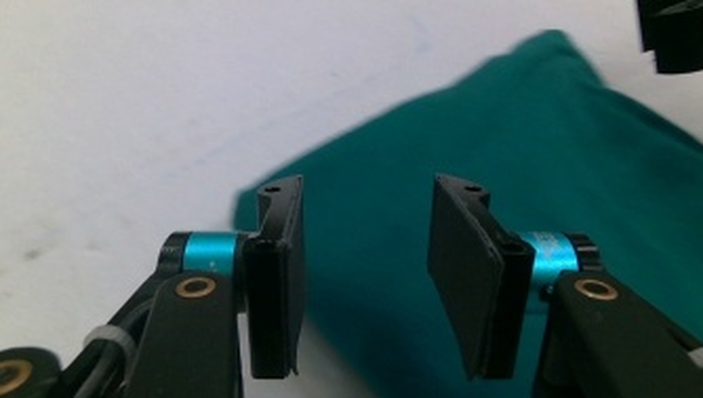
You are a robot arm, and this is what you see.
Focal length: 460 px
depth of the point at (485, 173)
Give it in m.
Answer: It's about 0.196 meters away.
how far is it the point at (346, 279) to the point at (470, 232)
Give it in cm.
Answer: It comes to 7.3 centimeters.
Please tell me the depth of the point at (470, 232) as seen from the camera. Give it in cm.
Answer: 8.9 centimeters or so.
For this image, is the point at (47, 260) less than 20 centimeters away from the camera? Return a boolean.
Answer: True
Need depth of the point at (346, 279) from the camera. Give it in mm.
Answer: Close to 154 millimeters.
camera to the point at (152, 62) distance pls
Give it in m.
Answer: Approximately 0.224 meters.
